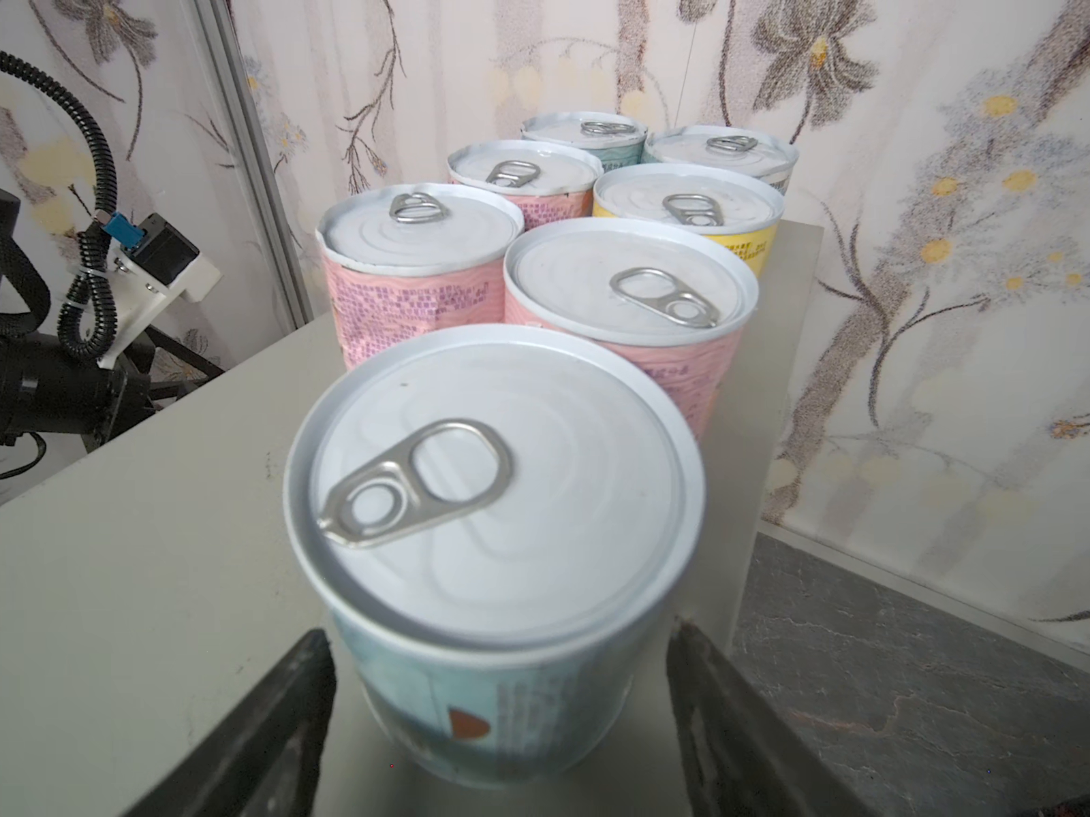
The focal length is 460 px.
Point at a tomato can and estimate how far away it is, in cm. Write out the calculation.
Location: (415, 242)
Edges: (327, 288), (515, 237)
Size in the image = sqrt((515 - 327)^2 + (288 - 237)^2) = 195 px
Actual size ≈ 6.7 cm
Distance = focal length * actual size / size in the image = 460 * 6.7 / 195 = 15.8 cm
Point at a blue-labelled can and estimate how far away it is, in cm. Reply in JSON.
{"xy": [492, 495], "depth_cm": 7.8}
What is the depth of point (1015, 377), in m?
0.402
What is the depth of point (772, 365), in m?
0.207
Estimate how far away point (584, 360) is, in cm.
10.5
